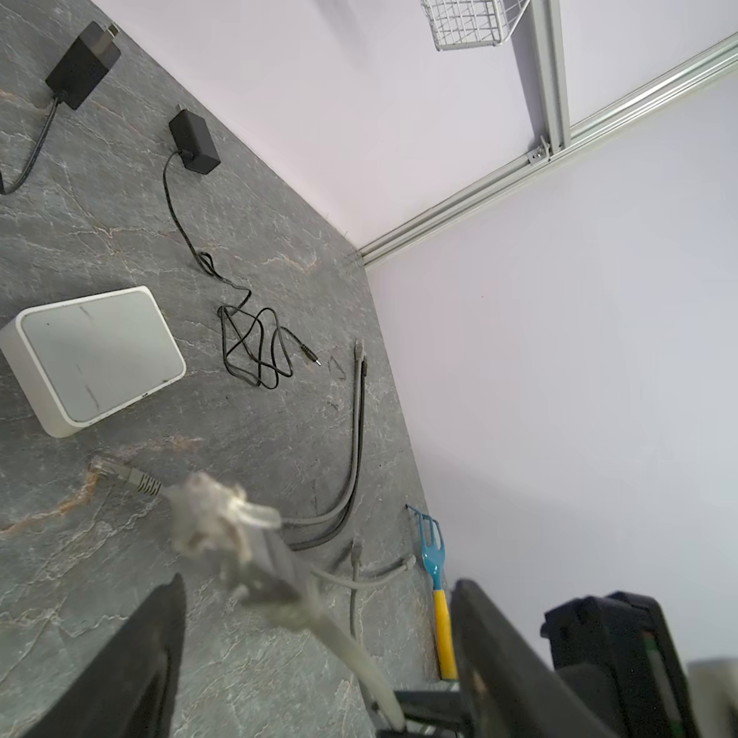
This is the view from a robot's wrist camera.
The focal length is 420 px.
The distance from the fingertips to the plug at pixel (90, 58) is 0.38 meters.
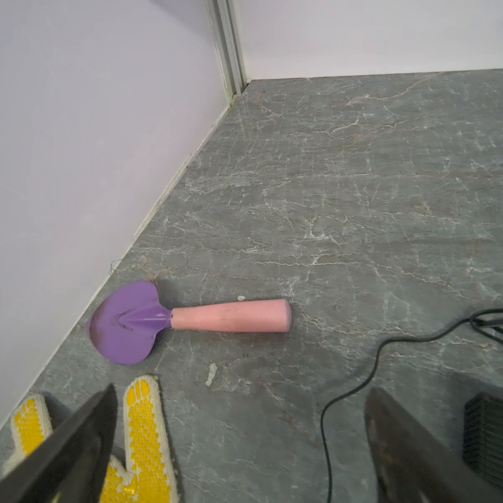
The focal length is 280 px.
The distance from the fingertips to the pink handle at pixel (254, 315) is 0.14 meters.
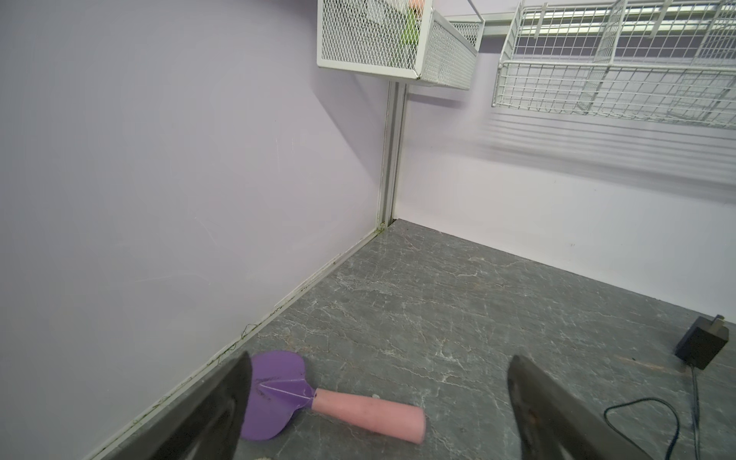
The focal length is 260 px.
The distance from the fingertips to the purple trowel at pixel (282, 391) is 0.19 meters.
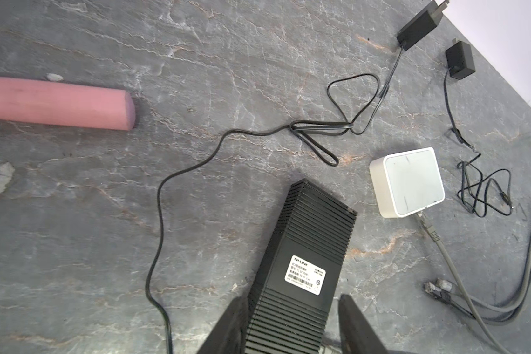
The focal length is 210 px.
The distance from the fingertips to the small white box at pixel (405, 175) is 0.23 meters.
